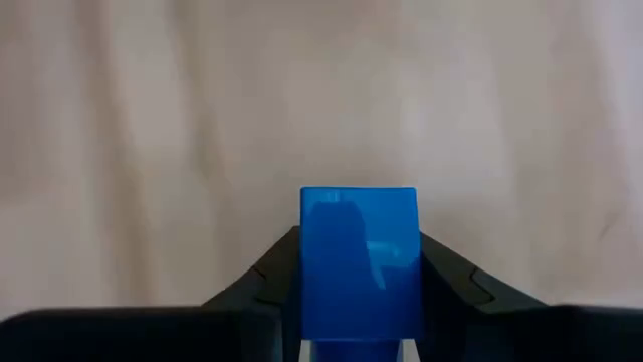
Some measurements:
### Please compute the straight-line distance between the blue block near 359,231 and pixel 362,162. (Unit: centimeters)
It's about 7.8 centimeters.

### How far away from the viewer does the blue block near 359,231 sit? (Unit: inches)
3.2 inches or so.

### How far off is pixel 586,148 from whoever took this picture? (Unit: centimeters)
Looks like 14.5 centimeters.

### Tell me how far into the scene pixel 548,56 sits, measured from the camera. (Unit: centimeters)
Pixel 548,56 sits about 14.8 centimeters away.

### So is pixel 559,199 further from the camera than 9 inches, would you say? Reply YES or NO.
NO

